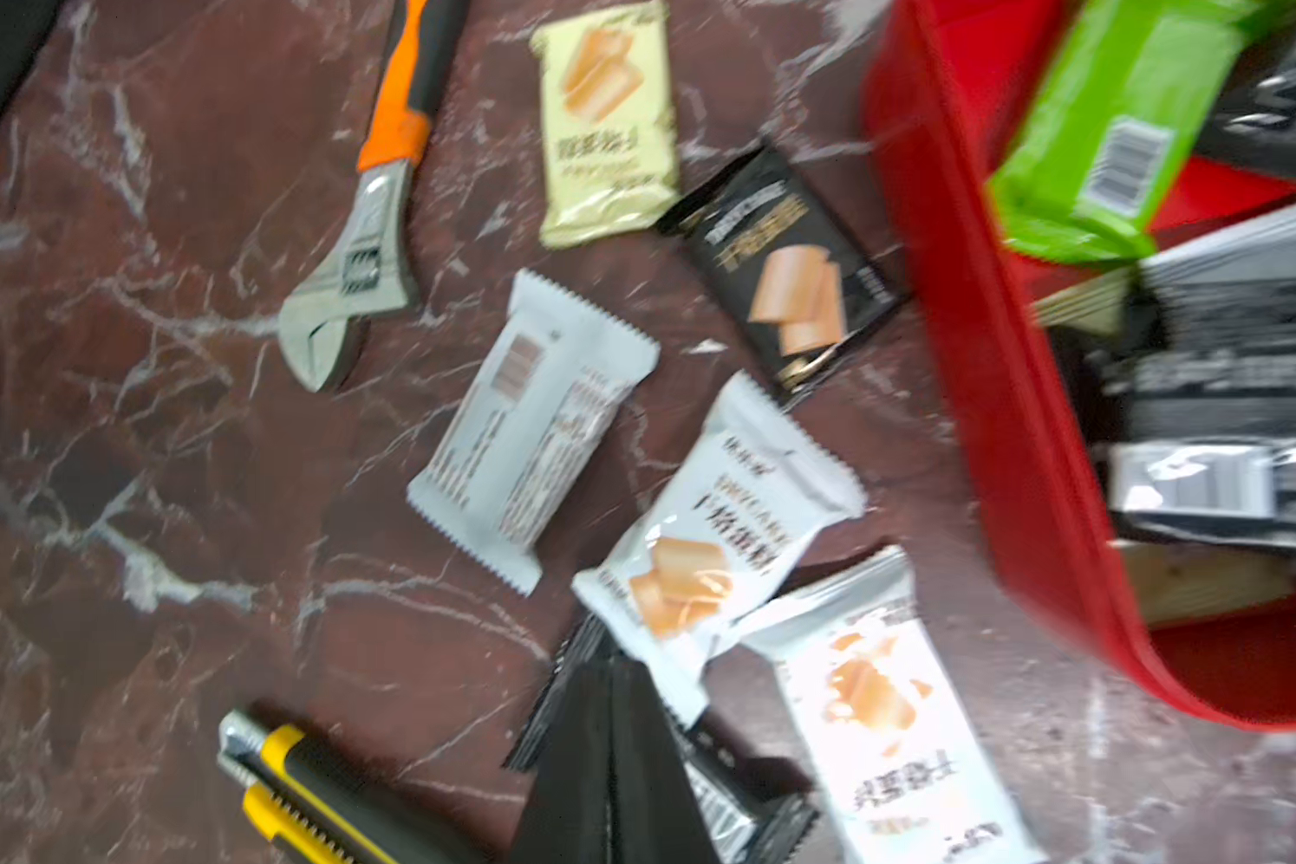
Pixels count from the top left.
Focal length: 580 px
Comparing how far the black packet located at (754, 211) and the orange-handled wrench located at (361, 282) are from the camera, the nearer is the black packet.
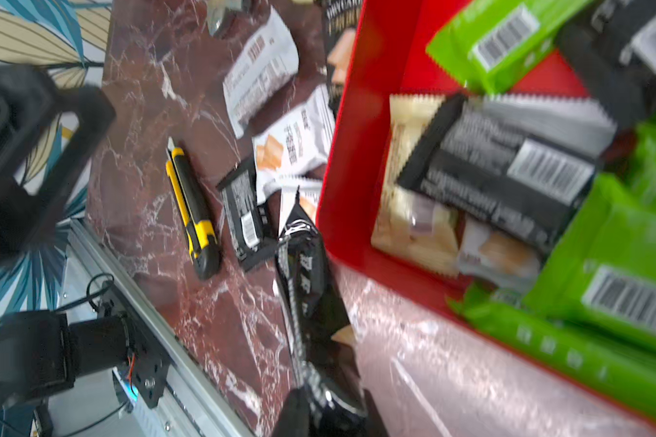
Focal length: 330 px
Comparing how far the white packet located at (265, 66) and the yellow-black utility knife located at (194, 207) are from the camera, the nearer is the white packet.
